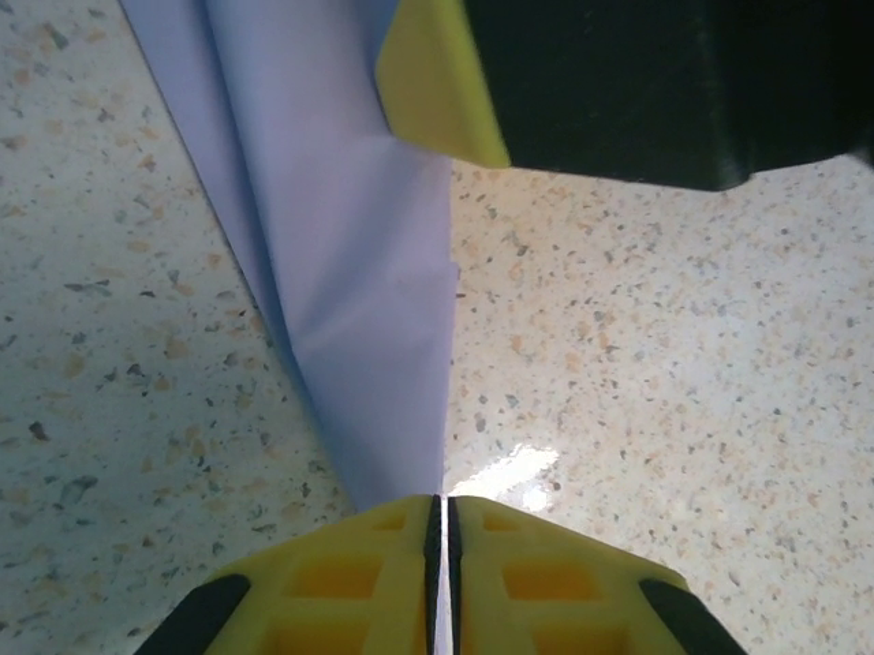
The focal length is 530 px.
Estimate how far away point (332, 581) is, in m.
0.070
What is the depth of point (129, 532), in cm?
9.6
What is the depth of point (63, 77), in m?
0.092
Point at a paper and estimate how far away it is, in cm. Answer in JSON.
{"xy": [332, 210], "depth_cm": 11.1}
